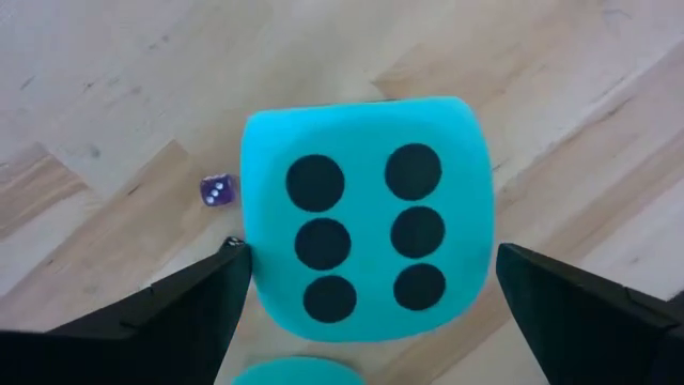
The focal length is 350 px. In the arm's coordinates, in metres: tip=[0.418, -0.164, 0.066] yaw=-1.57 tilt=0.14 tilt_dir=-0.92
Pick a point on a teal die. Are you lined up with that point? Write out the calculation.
Teal die: at (366, 218)
Going straight down, the gripper lands at: (377, 255)
Gap right in the image ≈ -0.004 m
Gap up in the image ≈ 0.012 m
Image right, in the arm's axes = (cos(yaw), sin(yaw)) = (cos(-1.57), sin(-1.57)) = (0.001, -1.000)
Image up, in the arm's axes = (-sin(yaw), cos(yaw)) = (1.000, 0.001)
Move = gap right × image right + gap up × image up = -0.004 × (0.001, -1.000) + 0.012 × (1.000, 0.001) = (0.012, 0.004) m
Target = tip + move = (0.418, -0.164) + (0.012, 0.004) = (0.430, -0.160) m
Length of the move = √(0.012² + 0.004²) = 0.013 m
Lined up (within 0.02 m)? 0.013 < 0.02, so yes
